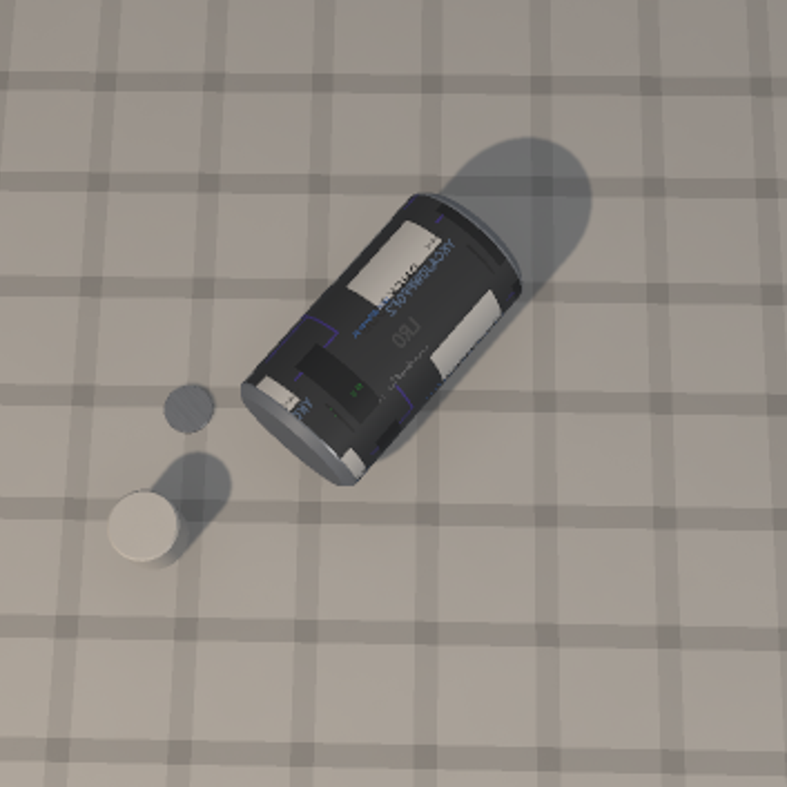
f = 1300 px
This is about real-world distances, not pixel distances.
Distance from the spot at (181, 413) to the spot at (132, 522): 64 millimetres
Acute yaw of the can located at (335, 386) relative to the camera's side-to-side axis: 50 degrees
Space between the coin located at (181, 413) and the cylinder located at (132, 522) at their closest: 34 millimetres
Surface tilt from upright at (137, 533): 90 degrees
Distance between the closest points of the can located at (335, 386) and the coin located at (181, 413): 25 millimetres
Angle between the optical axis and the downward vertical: 16 degrees
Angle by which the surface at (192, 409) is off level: 0 degrees
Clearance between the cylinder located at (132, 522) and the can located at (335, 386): 53 millimetres
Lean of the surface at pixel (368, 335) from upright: 87 degrees
